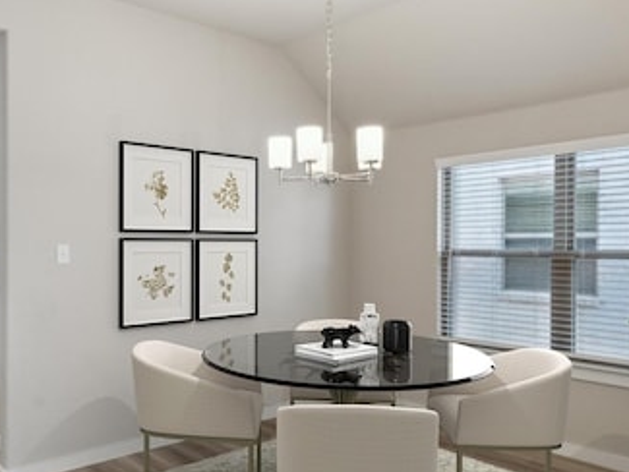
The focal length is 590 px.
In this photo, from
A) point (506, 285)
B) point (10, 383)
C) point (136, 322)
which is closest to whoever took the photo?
point (10, 383)

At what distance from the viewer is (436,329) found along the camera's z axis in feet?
15.4

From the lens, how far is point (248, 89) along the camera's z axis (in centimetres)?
440

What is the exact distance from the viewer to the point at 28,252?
314cm

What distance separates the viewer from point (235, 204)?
4256mm

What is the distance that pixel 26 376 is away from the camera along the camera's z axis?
3.12 m

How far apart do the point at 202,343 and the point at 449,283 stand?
1949 mm

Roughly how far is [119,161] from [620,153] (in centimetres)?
306

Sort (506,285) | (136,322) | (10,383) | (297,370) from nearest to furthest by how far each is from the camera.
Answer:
(297,370) → (10,383) → (136,322) → (506,285)

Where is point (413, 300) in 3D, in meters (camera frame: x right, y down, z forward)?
(0.75, 0.52, 4.82)

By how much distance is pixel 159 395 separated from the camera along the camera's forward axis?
9.07ft

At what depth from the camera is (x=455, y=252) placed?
4.68 meters

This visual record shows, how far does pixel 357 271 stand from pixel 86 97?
107 inches

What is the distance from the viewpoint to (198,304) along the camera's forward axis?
4000 mm

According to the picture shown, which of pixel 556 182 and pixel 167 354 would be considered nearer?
pixel 167 354

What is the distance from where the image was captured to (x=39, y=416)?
3175 mm

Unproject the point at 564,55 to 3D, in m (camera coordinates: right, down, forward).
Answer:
(1.45, -1.07, 3.79)

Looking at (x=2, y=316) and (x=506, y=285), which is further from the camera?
(x=506, y=285)

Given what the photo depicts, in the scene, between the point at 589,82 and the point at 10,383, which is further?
the point at 589,82

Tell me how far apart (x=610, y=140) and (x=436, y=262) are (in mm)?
1417

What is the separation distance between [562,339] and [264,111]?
259 centimetres

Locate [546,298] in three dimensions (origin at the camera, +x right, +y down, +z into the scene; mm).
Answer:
(1524, 427, 4226)

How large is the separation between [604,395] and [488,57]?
2214 mm
